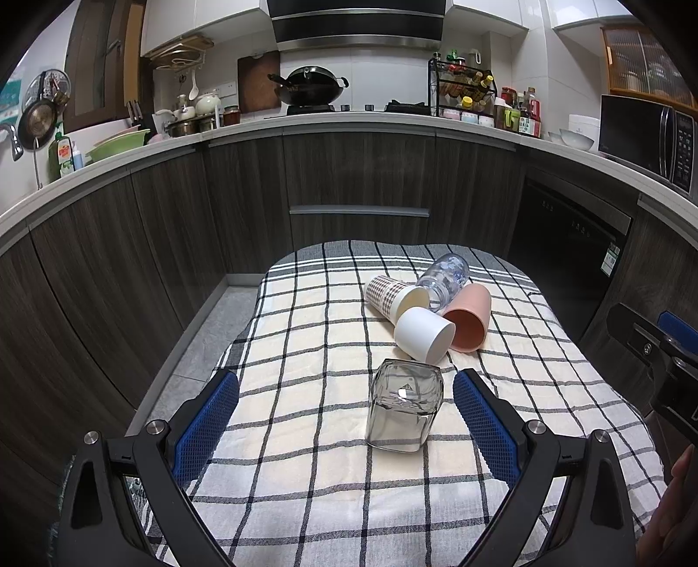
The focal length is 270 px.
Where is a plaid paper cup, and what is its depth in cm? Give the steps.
Position in the image: (391, 296)
Opposite edges: (389, 320), (401, 281)
Size in the image = sqrt((401 - 389)^2 + (320 - 281)^2) = 41 px
Physical size: about 6.1 cm
Distance from the camera = focal length * physical size / size in the image = 270 * 6.1 / 41 = 40.2 cm
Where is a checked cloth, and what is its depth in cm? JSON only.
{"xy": [292, 487], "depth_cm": 21.2}
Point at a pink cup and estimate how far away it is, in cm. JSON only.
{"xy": [469, 309], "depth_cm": 32.8}
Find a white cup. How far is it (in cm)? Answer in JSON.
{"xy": [425, 335], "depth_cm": 31.3}
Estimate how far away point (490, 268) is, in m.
0.55
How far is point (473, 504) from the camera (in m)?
0.18
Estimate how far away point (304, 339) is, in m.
0.39
